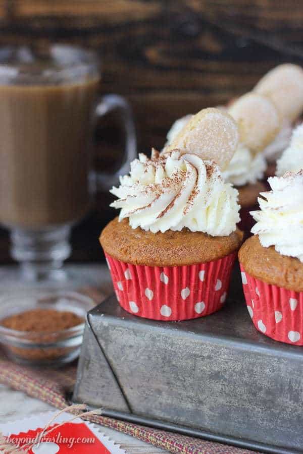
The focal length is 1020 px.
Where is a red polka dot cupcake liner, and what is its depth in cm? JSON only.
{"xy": [171, 288], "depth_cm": 51.6}
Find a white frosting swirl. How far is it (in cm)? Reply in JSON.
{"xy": [177, 195], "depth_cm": 51.2}
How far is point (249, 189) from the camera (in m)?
0.584
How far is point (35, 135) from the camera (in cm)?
64.7
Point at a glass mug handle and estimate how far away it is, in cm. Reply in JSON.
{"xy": [130, 137], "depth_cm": 70.4}
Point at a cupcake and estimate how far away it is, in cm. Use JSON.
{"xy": [177, 225], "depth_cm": 51.3}
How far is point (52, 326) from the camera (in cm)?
59.9
